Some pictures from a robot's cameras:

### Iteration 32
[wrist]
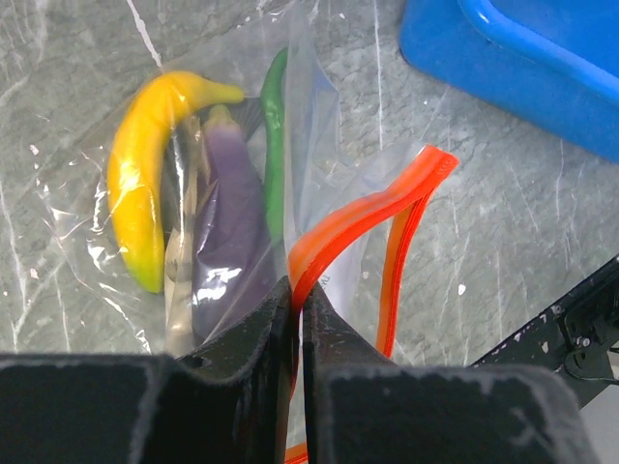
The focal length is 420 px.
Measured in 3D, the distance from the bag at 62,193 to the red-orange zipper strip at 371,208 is 243 mm.
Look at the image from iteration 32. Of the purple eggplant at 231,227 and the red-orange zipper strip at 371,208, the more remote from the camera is the purple eggplant.
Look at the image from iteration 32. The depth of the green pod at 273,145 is 326 mm.

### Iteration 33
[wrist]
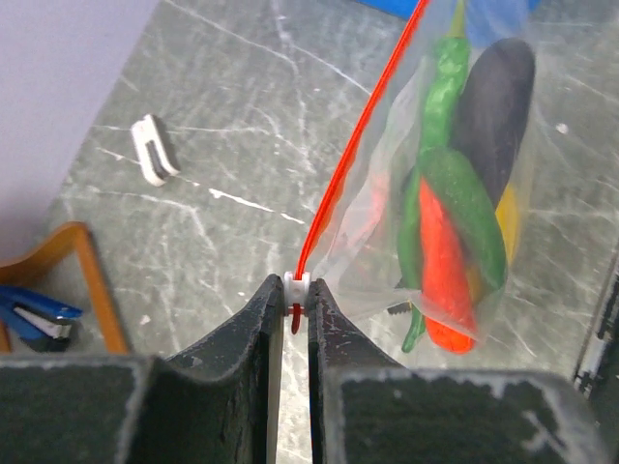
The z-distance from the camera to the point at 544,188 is 384 mm.
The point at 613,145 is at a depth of 372 mm.
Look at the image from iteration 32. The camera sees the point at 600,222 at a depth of 473 mm.
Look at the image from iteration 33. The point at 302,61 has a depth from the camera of 537 mm.
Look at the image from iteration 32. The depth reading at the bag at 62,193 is 283 mm.
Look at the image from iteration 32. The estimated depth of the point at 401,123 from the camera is 379 mm.
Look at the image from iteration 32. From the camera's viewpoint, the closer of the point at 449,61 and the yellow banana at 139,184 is the yellow banana at 139,184.
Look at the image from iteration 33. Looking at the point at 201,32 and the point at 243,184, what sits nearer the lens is the point at 243,184.
